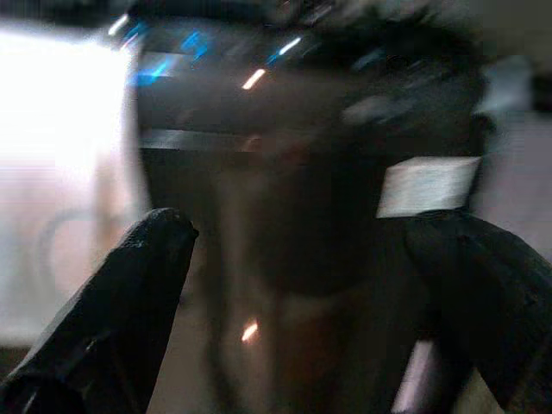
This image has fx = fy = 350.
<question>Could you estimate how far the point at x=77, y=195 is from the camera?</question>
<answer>Roughly 28.1 cm.</answer>
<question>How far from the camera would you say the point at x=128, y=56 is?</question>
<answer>Roughly 23.9 cm.</answer>
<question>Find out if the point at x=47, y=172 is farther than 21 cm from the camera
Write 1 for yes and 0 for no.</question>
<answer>1</answer>
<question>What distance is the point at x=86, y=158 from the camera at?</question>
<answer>Roughly 26.7 cm.</answer>
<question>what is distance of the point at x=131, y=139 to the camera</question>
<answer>Roughly 26.1 cm.</answer>
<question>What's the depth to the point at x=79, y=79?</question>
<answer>Roughly 24.3 cm.</answer>
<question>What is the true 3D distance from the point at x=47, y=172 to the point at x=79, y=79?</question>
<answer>Roughly 8.0 cm.</answer>
